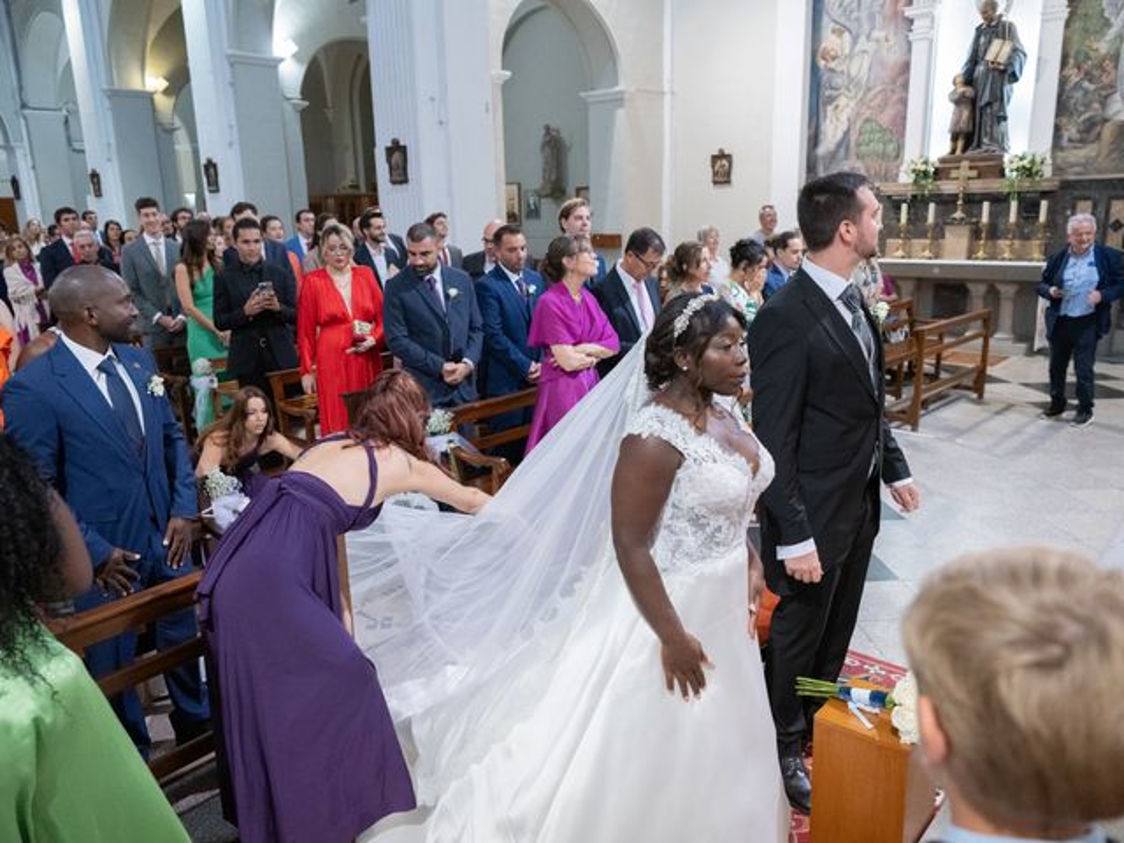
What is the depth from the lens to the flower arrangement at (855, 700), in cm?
248.4
